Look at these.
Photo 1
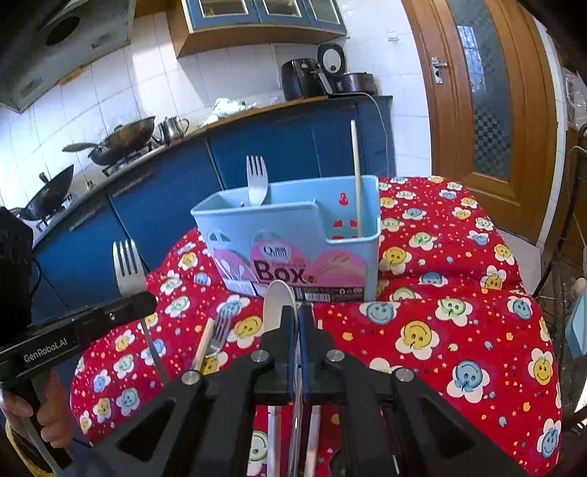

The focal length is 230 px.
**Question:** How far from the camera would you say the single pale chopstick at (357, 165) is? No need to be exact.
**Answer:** 8 inches

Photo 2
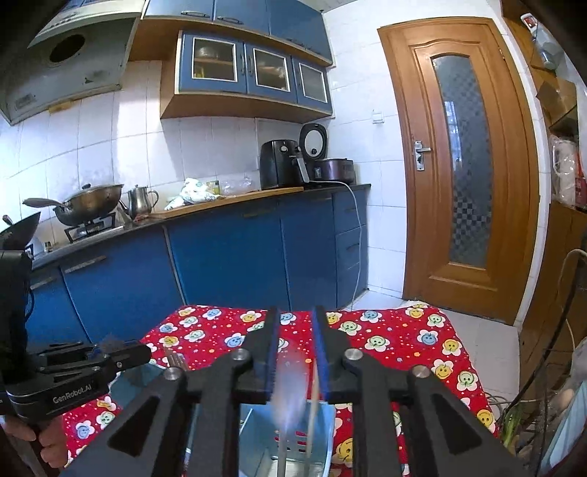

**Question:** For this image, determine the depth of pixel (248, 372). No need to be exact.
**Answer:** 3 inches

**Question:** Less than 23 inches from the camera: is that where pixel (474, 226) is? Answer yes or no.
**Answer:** No

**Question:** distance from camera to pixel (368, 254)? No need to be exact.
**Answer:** 61 inches

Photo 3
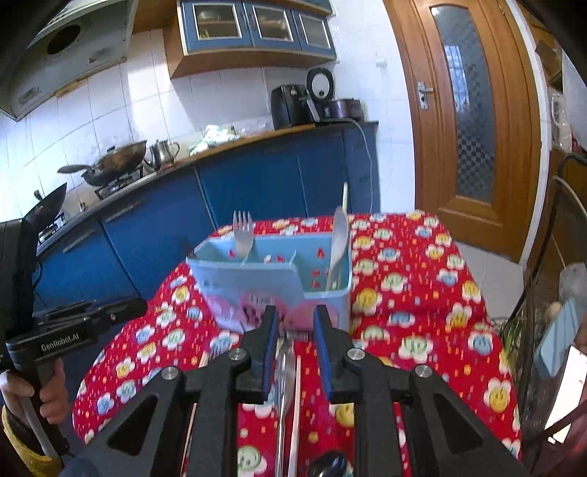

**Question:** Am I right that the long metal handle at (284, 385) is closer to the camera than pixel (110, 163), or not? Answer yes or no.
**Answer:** Yes

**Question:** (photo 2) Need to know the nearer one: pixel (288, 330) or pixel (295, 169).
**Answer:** Pixel (288, 330)

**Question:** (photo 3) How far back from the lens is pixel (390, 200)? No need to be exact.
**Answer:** 61 inches

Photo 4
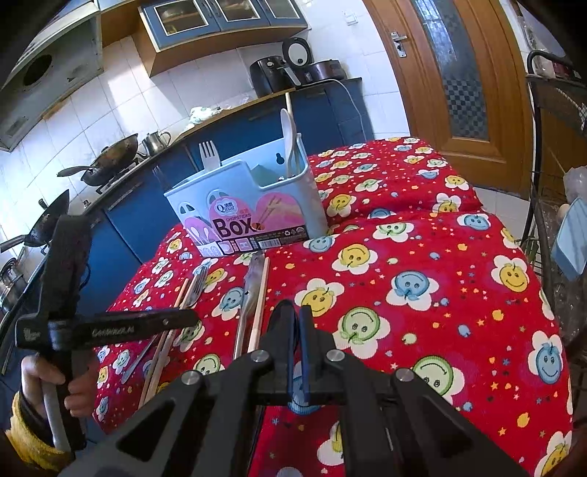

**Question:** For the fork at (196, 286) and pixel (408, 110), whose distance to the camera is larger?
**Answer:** Pixel (408, 110)

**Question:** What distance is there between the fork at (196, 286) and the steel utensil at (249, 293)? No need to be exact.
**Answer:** 4 inches

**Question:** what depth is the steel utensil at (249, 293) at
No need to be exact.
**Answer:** 8 inches

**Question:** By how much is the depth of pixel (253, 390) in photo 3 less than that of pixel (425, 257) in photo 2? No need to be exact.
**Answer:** 46 inches

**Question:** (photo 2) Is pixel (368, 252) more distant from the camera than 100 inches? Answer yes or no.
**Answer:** No

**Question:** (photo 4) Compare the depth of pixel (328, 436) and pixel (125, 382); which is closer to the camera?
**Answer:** Pixel (328, 436)

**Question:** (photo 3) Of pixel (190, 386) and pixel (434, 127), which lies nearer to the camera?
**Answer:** Pixel (190, 386)

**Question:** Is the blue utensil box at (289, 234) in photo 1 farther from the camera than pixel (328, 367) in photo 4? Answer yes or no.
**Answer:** Yes

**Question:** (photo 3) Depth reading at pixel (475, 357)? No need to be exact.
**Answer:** 7 inches

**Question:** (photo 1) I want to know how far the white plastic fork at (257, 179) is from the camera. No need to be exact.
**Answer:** 9 inches

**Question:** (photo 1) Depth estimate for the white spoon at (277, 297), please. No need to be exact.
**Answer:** 5 inches

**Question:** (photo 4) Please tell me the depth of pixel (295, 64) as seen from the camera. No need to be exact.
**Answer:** 45 inches

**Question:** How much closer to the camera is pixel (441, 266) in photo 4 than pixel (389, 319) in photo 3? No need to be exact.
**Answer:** 5 inches

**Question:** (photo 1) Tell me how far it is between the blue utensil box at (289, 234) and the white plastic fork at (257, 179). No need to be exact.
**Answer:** 3 inches

